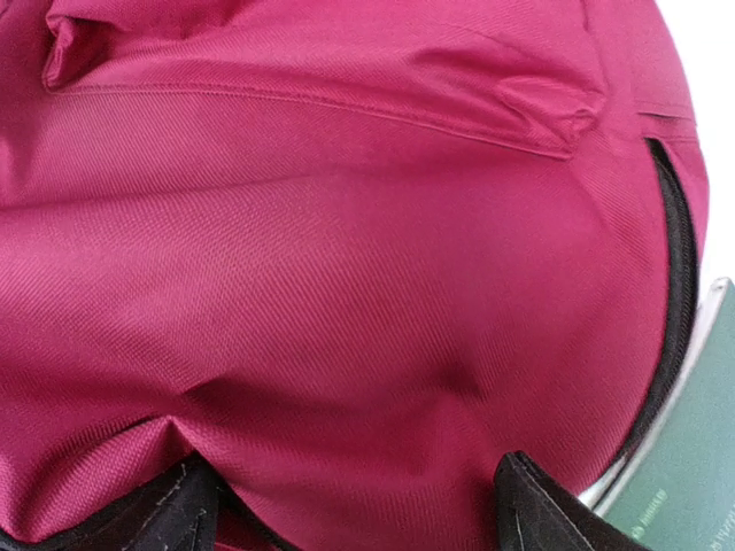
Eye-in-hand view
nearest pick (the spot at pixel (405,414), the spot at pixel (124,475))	spot at pixel (124,475)
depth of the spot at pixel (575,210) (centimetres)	12.9
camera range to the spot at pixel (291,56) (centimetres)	11.4
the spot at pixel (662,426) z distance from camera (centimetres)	12.8
